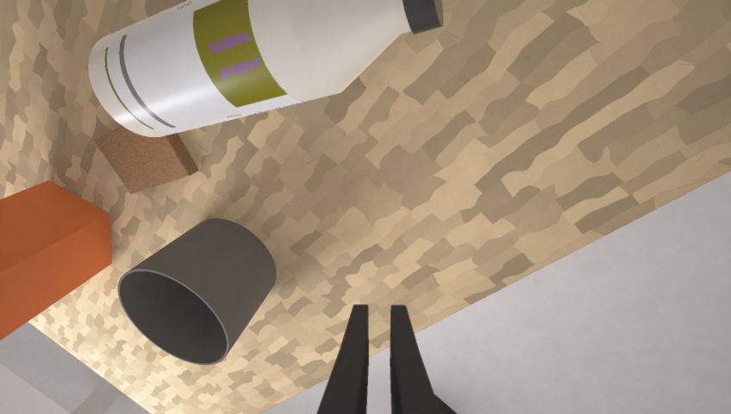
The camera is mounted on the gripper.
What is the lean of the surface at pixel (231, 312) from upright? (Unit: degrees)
3
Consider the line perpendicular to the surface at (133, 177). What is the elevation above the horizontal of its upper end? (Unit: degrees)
90
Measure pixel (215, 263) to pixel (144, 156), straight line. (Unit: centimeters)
10.9
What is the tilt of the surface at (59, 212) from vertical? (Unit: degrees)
0
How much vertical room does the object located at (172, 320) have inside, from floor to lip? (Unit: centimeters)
7.6
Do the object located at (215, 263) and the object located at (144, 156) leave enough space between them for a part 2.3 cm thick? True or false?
True.
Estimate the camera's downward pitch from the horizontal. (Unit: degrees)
56
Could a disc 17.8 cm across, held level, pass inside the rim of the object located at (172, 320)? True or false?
False.
